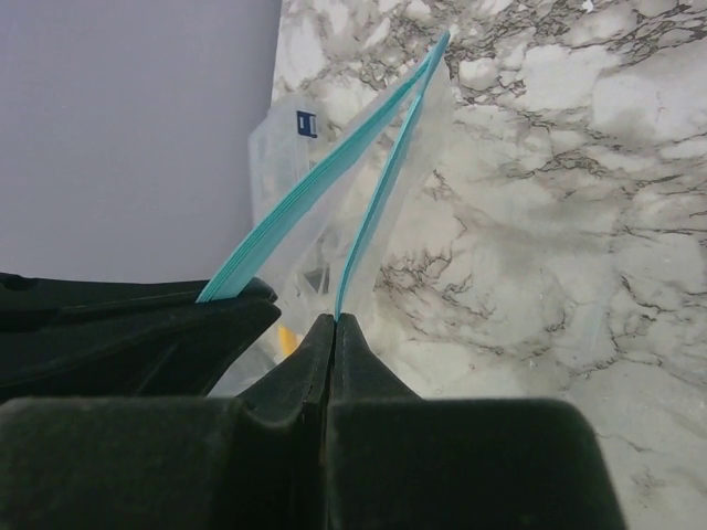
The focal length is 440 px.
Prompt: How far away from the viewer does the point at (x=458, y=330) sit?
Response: It's 34.1 cm away.

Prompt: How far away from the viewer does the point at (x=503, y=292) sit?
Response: It's 30.7 cm away.

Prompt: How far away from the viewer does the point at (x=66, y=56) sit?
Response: It's 53.4 cm away.

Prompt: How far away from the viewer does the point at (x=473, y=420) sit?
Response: It's 3.3 cm away.

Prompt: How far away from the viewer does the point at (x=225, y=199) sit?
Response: It's 68.5 cm away.

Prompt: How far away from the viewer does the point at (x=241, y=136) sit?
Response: It's 67.2 cm away.

